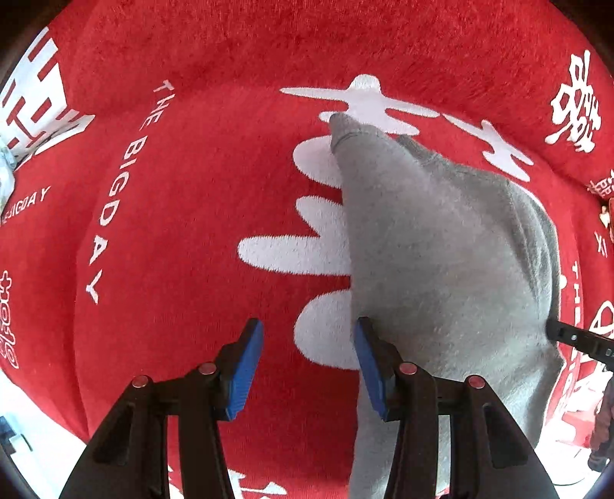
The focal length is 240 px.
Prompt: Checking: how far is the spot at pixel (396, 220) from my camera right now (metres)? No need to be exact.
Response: 0.11 metres

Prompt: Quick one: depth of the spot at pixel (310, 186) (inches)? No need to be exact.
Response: 7 inches

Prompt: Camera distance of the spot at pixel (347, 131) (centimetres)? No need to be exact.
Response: 13 centimetres

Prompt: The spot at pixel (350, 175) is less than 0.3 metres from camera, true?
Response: yes

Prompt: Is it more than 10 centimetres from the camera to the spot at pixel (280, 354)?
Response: yes

